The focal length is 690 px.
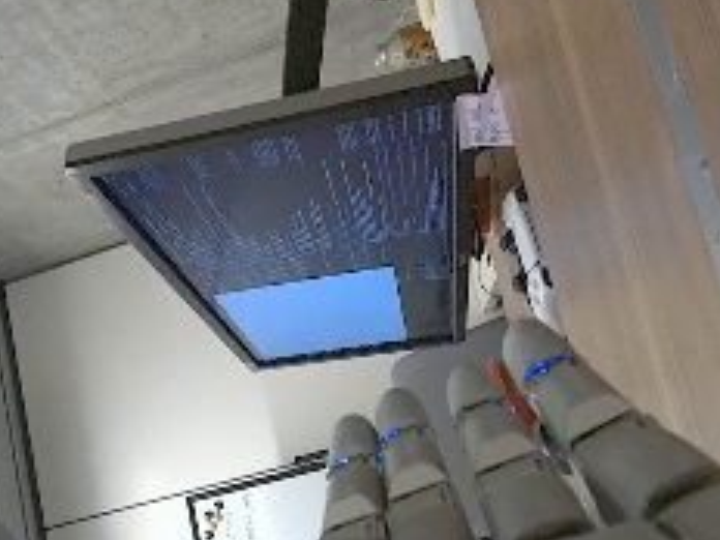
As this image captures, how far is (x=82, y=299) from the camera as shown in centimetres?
249.8

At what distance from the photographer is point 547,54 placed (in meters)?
0.432

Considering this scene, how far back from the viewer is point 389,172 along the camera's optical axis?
0.716 metres

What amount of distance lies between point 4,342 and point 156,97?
45.87 inches

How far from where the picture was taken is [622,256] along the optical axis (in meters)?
0.373

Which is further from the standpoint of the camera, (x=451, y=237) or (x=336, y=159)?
(x=451, y=237)

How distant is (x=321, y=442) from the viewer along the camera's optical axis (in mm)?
2264

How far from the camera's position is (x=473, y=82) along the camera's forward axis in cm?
62.1

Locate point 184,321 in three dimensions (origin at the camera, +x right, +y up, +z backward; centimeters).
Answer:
(-64.4, -17.4, -244.4)

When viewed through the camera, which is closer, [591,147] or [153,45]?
[591,147]

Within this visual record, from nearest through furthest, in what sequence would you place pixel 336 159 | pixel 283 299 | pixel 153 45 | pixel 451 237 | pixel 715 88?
pixel 715 88, pixel 336 159, pixel 451 237, pixel 283 299, pixel 153 45

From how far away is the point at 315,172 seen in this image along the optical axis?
27.46 inches

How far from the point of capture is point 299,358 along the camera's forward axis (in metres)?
1.185

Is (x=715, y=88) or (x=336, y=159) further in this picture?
(x=336, y=159)

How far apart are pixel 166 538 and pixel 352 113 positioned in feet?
6.512

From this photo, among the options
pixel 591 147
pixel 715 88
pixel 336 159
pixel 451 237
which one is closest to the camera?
pixel 715 88

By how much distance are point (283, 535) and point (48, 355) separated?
1.151 metres

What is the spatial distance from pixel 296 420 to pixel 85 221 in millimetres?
954

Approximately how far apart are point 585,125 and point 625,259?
0.069 m

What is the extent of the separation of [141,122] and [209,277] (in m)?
1.189

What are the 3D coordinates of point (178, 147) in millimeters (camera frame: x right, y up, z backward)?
(-167, 98, -630)

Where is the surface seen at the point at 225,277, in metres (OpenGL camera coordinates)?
(-0.176, -0.012, -0.876)

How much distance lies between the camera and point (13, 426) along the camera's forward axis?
2291 millimetres
